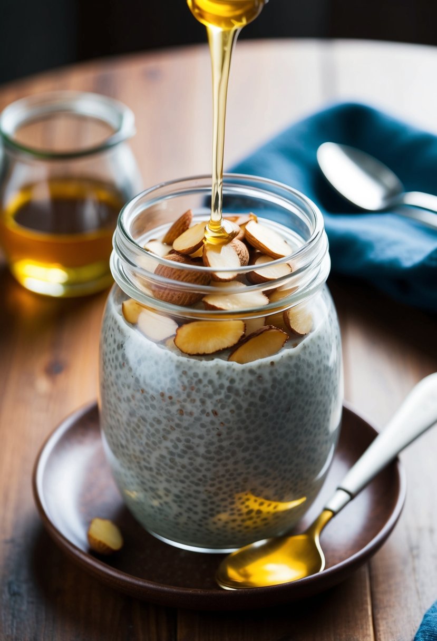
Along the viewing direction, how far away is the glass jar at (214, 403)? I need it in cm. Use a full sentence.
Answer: Along the camera's viewing axis, the glass jar at (214, 403) is 36.7cm out.
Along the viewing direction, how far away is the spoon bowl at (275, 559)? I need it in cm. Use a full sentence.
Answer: Along the camera's viewing axis, the spoon bowl at (275, 559) is 39.9cm out.
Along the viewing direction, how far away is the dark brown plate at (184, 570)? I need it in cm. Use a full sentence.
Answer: Along the camera's viewing axis, the dark brown plate at (184, 570) is 40.1cm out.
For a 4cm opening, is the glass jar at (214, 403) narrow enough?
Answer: No
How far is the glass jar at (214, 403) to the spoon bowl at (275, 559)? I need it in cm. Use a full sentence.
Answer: distance from the glass jar at (214, 403) to the spoon bowl at (275, 559) is roughly 6.6cm
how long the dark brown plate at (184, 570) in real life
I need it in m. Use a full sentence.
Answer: Along its longest axis, the dark brown plate at (184, 570) measures 0.123m.
